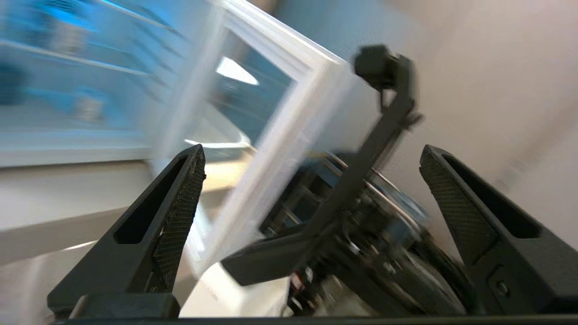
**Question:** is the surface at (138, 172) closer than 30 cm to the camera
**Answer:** no

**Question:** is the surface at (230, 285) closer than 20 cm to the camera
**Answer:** no

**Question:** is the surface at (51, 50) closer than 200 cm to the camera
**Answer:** yes

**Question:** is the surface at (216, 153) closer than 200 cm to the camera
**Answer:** yes

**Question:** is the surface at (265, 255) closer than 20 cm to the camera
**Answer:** no

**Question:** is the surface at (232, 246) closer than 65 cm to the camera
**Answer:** yes

